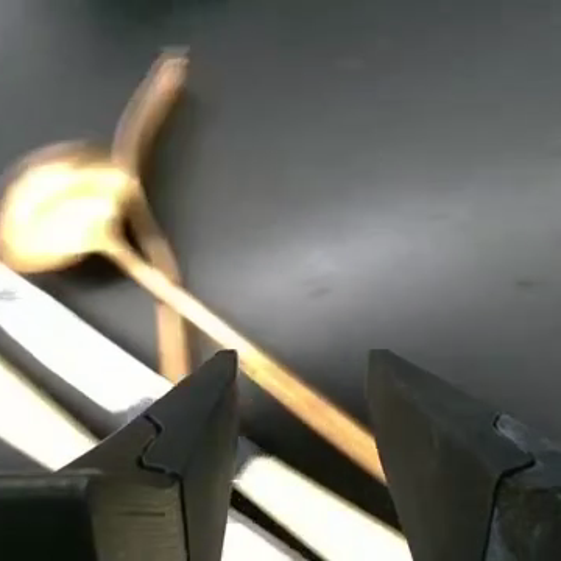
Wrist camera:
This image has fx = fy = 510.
Q: If you're looking at the gold spoon @ (70,195) in the image and want to look at the cream-handled steel knife @ (343,535) next, which way do you shift your gaze, left or right? Format: JSON
A: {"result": "right"}
Q: A gripper sweeps horizontally across the image from the right edge to the left edge. Which does it pass first, the gold spoon @ (70,195) or the cream-handled steel knife @ (343,535)? Format: JSON
A: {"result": "the cream-handled steel knife"}
Q: A graduated filter darkens the photo progressively toward its top edge. Which of the gold spoon @ (70,195) or the cream-handled steel knife @ (343,535) gets darkened more? Format: JSON
A: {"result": "the gold spoon"}
Q: Trimming the image from the bottom edge upward, which of the cream-handled steel knife @ (343,535) or the gold spoon @ (70,195) stays visible longer? Format: JSON
A: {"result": "the gold spoon"}
